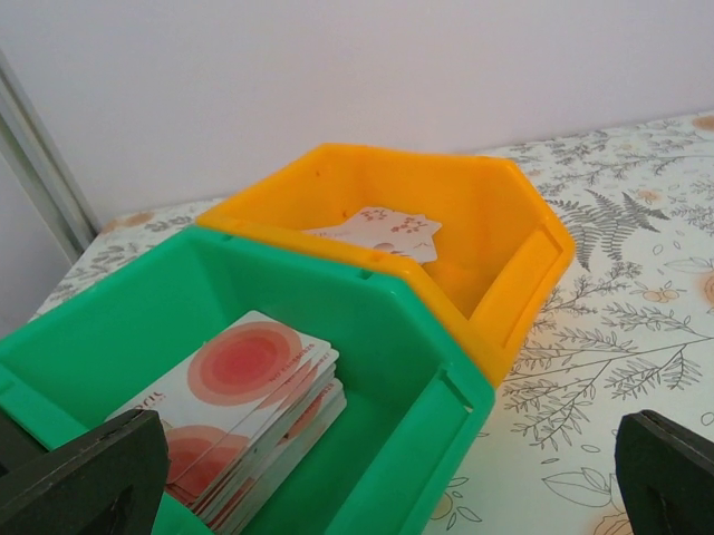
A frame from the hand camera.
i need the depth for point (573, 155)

I'd say 434 millimeters.

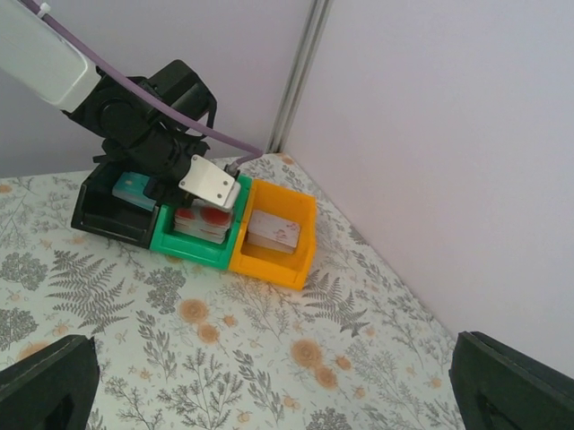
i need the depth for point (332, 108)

I'd say 805 millimeters.

